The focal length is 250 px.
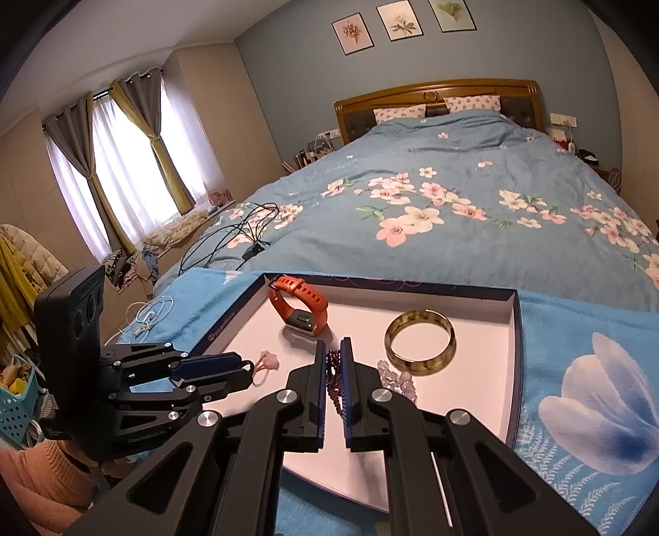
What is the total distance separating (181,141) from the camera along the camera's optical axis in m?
2.000

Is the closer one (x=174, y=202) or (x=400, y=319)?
(x=400, y=319)

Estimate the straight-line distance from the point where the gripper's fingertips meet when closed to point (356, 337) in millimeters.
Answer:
110

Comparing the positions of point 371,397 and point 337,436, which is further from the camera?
point 337,436

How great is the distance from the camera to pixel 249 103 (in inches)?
85.85

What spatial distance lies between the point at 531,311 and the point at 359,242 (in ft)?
1.137

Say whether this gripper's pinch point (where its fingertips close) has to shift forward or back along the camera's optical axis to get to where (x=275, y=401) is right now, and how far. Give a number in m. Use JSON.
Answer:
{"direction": "back", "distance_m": 0.058}

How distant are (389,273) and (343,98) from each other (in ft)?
7.432

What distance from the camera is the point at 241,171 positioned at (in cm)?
234.9

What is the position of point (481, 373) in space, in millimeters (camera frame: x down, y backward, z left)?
(68, -163, -117)

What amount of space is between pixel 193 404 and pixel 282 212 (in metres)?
0.920

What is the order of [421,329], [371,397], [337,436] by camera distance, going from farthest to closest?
[421,329] > [337,436] > [371,397]

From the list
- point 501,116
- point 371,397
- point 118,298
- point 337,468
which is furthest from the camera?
point 118,298

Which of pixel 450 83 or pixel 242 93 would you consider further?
pixel 242 93

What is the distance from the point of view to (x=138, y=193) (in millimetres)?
1788

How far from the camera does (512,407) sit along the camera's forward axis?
0.118 m

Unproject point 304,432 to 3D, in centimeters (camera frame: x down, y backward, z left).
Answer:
(4.2, -6.4, 0.7)

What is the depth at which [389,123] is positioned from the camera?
158.6 centimetres

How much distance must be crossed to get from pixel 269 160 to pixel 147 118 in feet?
4.984

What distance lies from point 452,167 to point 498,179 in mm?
181

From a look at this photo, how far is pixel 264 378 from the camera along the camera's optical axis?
0.750 ft

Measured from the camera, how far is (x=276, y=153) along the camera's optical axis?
2.667m

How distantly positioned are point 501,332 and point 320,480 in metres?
0.188

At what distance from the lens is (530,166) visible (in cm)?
66.1

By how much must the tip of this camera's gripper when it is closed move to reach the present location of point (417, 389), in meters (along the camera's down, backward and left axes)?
(0.043, -0.045, -0.065)

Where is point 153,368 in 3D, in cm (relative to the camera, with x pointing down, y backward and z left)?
(6.8, -16.2, 14.5)

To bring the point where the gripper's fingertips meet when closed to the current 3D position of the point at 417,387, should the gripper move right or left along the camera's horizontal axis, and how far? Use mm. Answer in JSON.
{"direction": "right", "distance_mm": 66}
